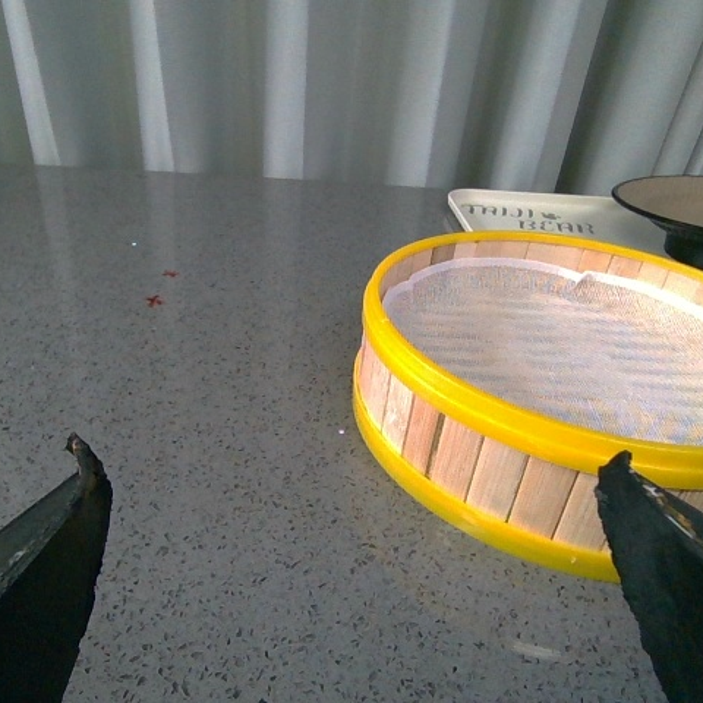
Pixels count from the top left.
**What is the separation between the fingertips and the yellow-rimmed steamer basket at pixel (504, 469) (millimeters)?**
147 mm

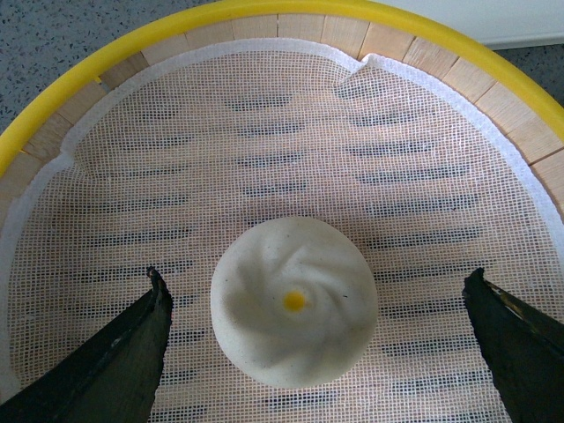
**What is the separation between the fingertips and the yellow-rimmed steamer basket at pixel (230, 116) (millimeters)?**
85 mm

